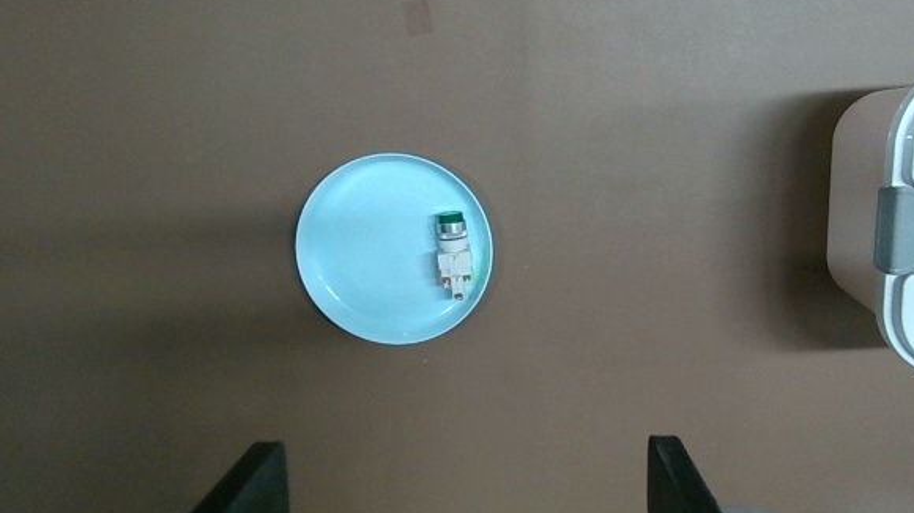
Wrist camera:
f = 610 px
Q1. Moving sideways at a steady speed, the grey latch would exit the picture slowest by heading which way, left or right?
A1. left

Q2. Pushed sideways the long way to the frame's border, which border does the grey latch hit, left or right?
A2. left

